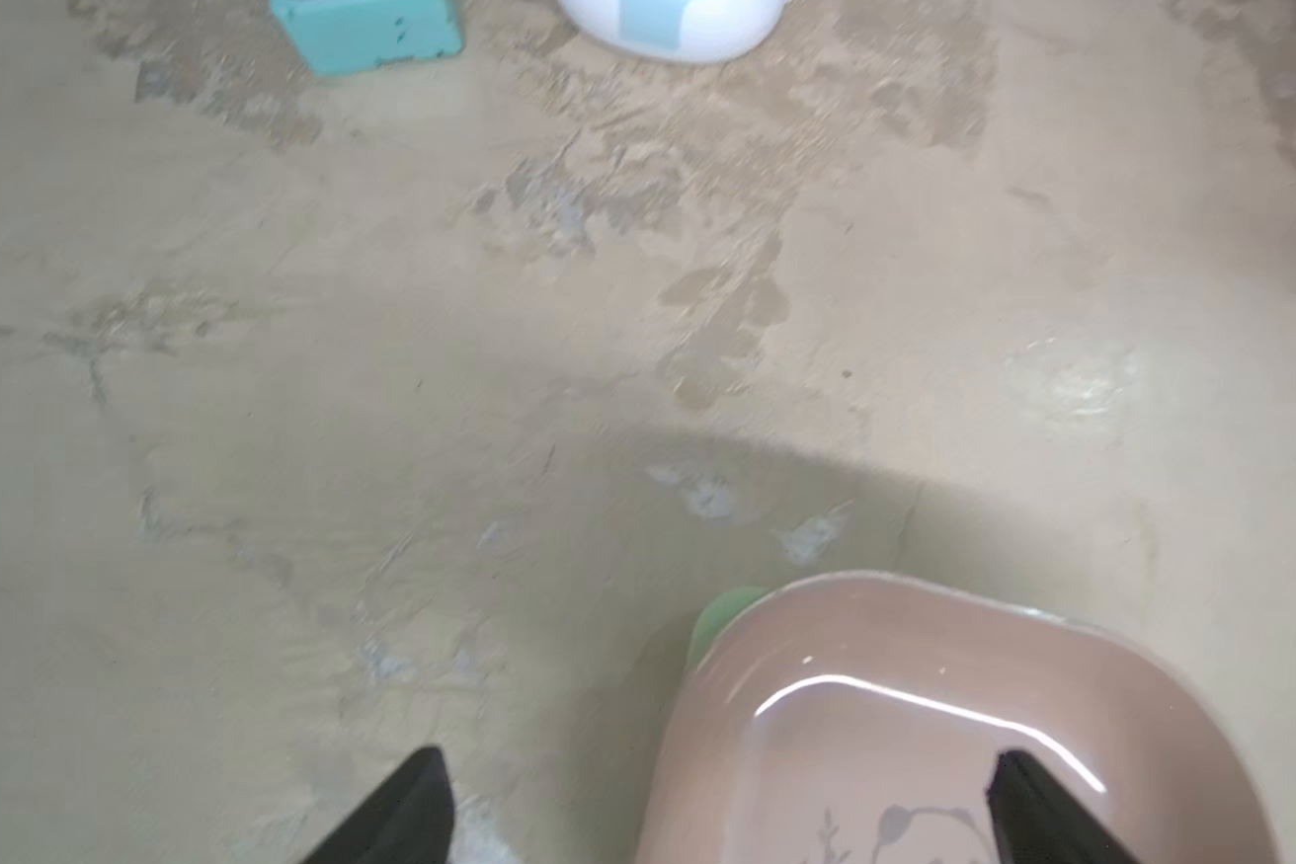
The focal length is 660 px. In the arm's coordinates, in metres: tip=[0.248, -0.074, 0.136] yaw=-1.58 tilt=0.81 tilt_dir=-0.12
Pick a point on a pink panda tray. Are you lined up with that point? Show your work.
Pink panda tray: at (941, 707)
Where the gripper would land, going straight down: (690, 712)
Error right in the image ≈ 0.076 m
Error up in the image ≈ 0.002 m
Image right, in the arm's axes = (cos(yaw), sin(yaw)) = (cos(-1.58), sin(-1.58)) = (-0.009, -1.000)
Image up, in the arm's axes = (-sin(yaw), cos(yaw)) = (1.000, -0.009)
Move = error right × image right + error up × image up = 0.076 × (-0.009, -1.000) + 0.002 × (1.000, -0.009) = (0.001, -0.076) m
Goal = tip + move = (0.248, -0.074) + (0.001, -0.076) = (0.249, -0.150) m
Distance to move = √(0.001² + (-0.076)²) = 0.076 m
Lined up (within 0.02 m)? 0.076 ≥ 0.02, so no
